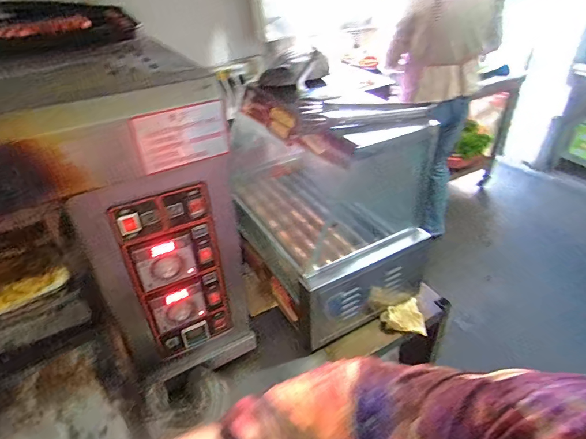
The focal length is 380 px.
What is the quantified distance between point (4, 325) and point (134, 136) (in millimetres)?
444

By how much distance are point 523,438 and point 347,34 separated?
2411mm

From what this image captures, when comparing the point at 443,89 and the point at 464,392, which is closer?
the point at 464,392

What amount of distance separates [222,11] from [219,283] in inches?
40.14

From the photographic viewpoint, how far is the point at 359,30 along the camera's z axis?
7.210 ft

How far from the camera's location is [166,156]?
545 millimetres

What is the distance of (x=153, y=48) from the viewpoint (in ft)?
2.23

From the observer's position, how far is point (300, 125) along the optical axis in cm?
81.6

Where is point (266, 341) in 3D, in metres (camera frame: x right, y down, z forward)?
(-0.062, 0.287, 0.899)

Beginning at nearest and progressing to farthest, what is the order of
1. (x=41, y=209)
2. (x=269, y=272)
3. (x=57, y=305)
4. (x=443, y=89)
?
(x=41, y=209) < (x=57, y=305) < (x=269, y=272) < (x=443, y=89)

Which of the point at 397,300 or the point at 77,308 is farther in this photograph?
the point at 397,300

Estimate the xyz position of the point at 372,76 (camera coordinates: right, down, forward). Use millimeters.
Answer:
(478, -855, 2289)

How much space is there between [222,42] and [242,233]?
75.9 cm

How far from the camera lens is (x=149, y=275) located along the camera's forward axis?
0.64m

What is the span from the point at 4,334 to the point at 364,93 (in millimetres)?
2274

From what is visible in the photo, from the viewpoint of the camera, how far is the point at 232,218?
1.03 meters

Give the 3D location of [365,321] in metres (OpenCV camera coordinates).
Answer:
(0.182, 0.257, 0.959)

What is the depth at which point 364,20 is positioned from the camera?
210.9 centimetres

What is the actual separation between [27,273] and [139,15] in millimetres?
893

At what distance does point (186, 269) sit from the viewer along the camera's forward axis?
672 millimetres

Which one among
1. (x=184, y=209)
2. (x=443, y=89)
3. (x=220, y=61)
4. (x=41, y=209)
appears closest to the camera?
(x=41, y=209)

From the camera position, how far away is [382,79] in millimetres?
2186

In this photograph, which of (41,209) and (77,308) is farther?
(77,308)
